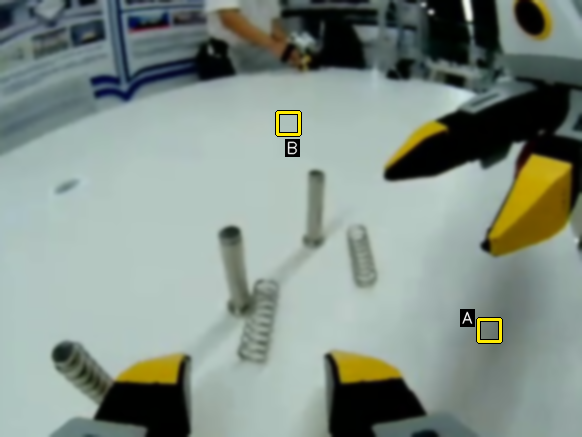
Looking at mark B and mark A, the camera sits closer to mark A.
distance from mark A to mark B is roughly 44.4 cm
